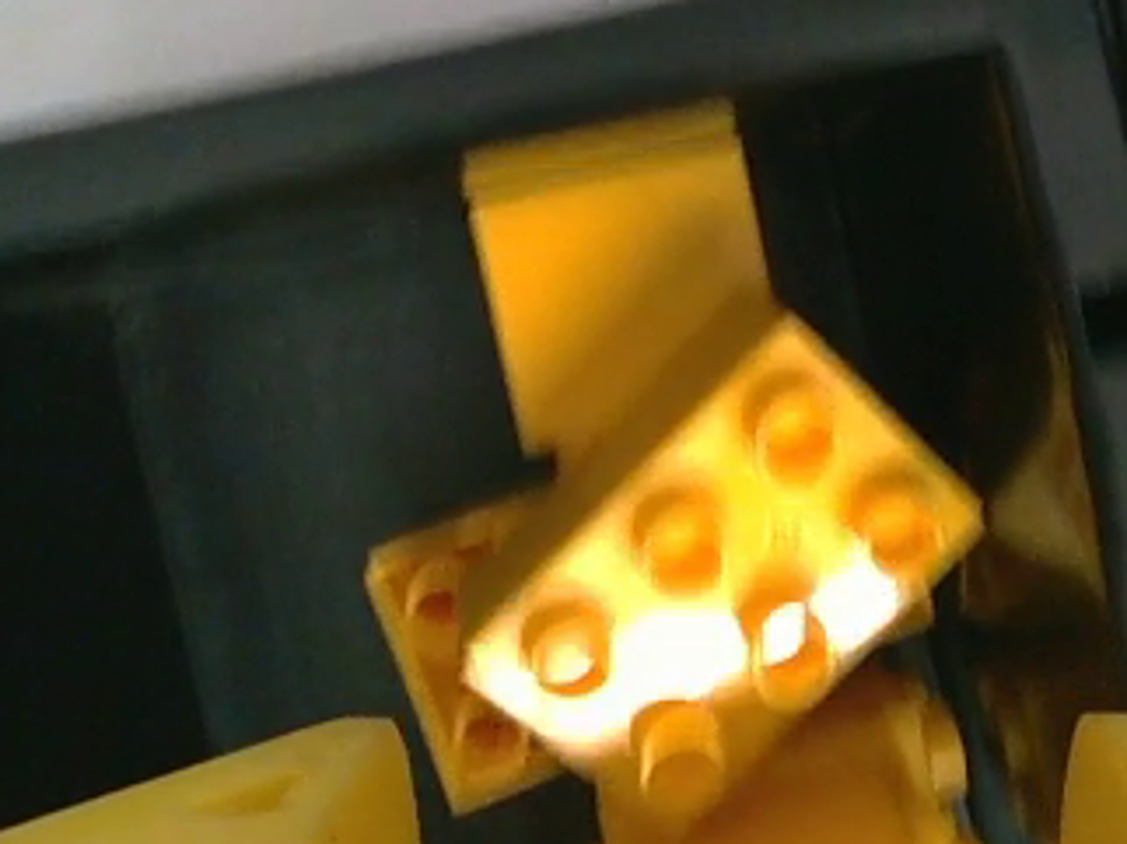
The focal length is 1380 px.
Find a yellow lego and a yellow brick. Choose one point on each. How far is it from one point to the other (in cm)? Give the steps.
Yellow lego: at (750, 534), depth ~ 14.0 cm
Yellow brick: at (484, 754), depth ~ 15.8 cm
Gap in the image plane ~ 4.2 cm
Depth gap = 15.8 - 14.0 = 1.8 cm
Total distance = sqrt(gap in the image plane**2 + depth gap**2) = sqrt(4.2**2 + 1.8**2) = 4.6 cm
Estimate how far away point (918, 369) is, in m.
0.169
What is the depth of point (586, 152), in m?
0.133
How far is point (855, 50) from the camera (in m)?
0.115
